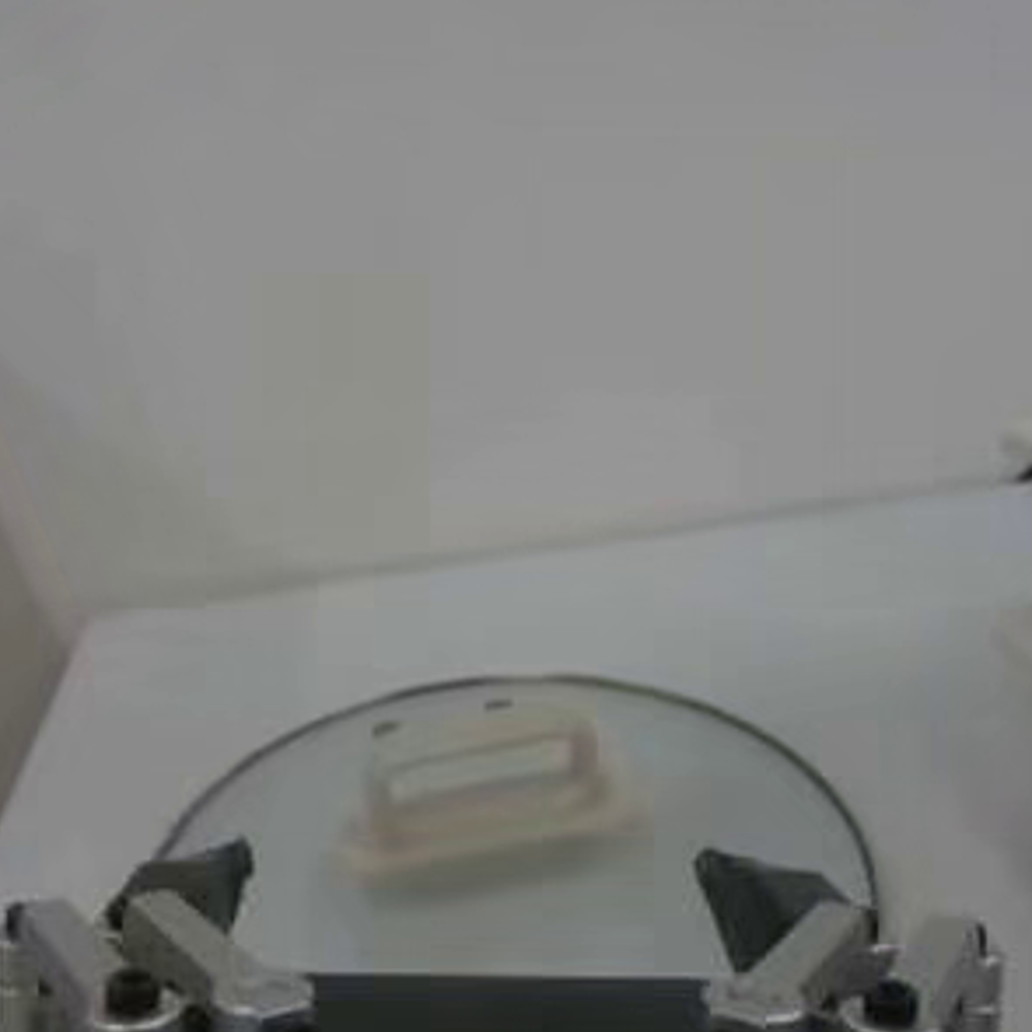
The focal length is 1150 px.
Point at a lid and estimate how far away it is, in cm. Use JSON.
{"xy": [481, 820], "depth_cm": 41.5}
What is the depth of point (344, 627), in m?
0.65
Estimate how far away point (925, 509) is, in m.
0.69
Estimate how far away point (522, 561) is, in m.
0.69
